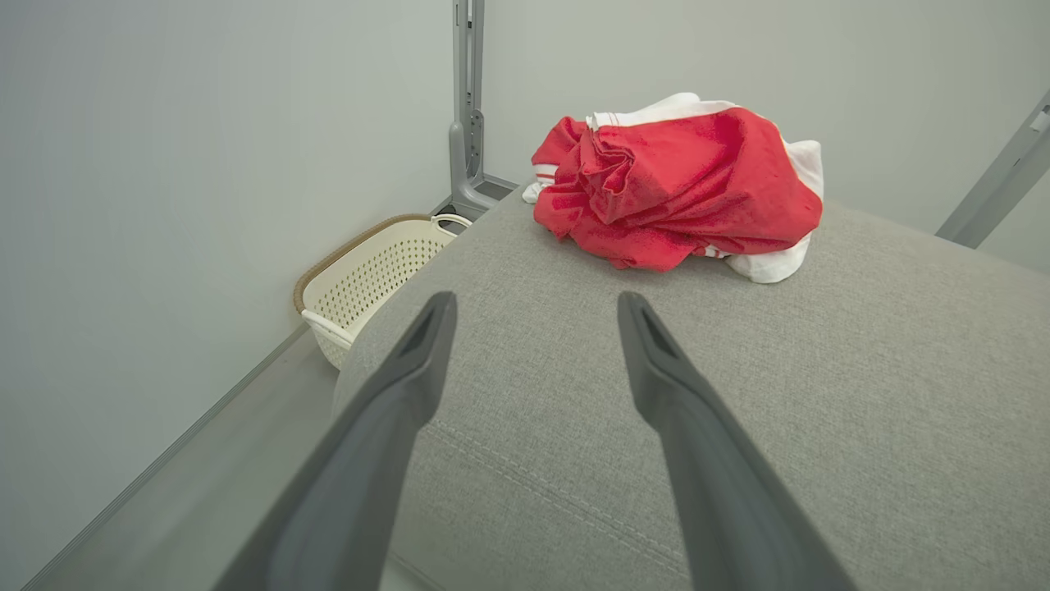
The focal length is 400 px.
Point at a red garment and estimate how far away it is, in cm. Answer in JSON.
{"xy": [673, 190], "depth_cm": 27.8}
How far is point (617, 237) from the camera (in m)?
0.319
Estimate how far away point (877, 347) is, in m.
0.288
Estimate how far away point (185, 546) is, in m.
0.464
